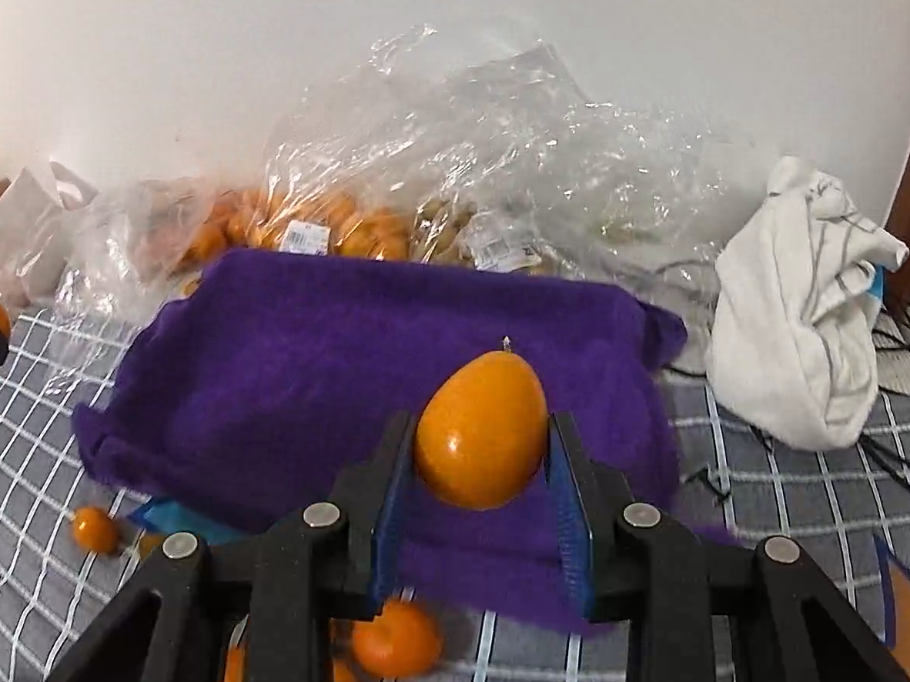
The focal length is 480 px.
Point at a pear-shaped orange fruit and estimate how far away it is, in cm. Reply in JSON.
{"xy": [481, 432], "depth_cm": 10.4}
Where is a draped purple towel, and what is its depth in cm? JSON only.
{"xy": [259, 384], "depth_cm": 30.6}
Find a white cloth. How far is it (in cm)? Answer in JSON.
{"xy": [794, 359], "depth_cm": 23.2}
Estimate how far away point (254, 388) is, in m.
0.304
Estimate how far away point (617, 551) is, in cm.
6.9
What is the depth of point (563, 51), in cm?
37.6
